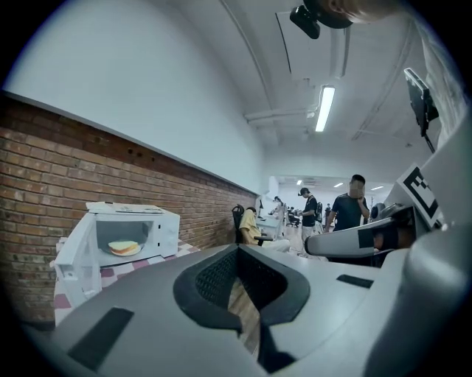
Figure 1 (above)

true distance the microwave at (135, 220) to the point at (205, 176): 0.99 m
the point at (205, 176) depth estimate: 1.35 m
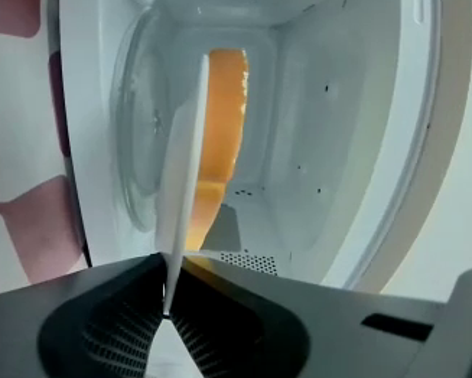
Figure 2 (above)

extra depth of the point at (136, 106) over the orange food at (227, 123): 0.06 m
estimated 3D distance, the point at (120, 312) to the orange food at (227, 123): 0.09 m
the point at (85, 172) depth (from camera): 0.12 m
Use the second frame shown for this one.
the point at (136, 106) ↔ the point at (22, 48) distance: 0.09 m
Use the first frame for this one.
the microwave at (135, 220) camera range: 0.41 m
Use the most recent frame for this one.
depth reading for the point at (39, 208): 0.11 m
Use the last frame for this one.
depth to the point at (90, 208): 0.14 m
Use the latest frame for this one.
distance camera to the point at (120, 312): 0.07 m
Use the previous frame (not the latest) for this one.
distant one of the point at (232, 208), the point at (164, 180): the point at (232, 208)
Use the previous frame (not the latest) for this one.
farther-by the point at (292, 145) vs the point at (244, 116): 1.11 m
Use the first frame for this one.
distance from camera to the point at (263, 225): 2.24 m
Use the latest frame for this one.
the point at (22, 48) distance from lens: 0.07 m
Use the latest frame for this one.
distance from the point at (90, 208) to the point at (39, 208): 0.04 m
